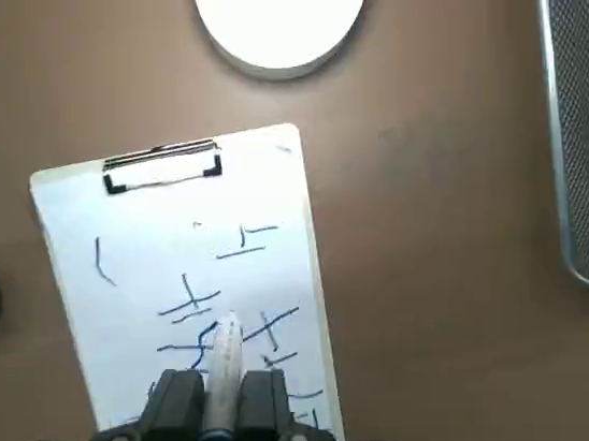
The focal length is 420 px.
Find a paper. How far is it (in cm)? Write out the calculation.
Location: (153, 262)
Edge pixels: (71, 325), (319, 282)
Size in pixels = √((319 − 71)² + (325 − 282)²) = 252 px
Real size ≈ 21.8 cm
Depth = focal length × real size / size in pixels = 420 × 21.8 / 252 = 36.3 cm
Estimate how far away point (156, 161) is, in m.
0.329
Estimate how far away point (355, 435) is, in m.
0.379
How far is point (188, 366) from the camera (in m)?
0.368
